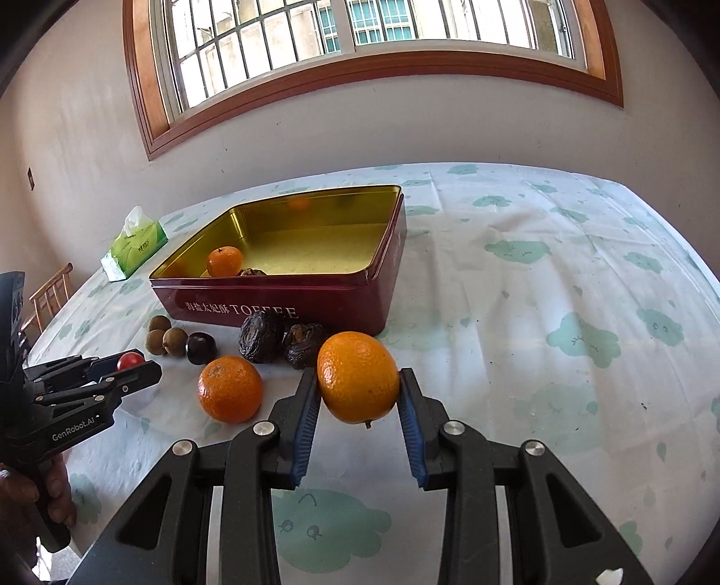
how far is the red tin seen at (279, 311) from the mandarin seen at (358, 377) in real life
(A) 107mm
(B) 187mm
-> A
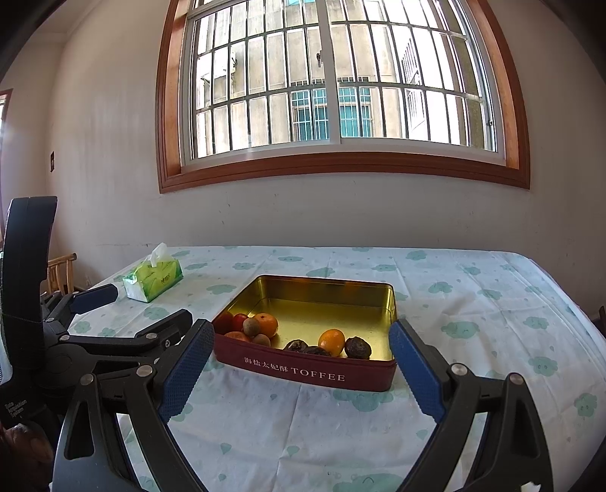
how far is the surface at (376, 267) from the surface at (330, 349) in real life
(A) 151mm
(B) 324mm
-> B
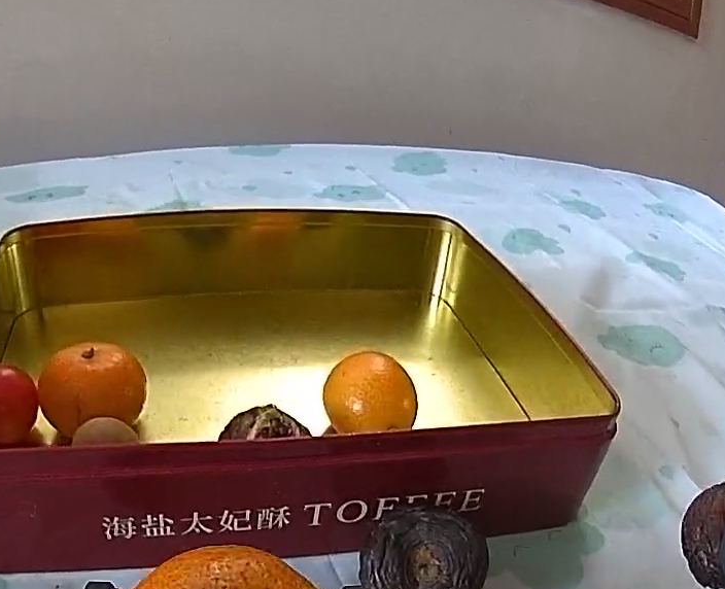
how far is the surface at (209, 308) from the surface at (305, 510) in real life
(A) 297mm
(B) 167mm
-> B
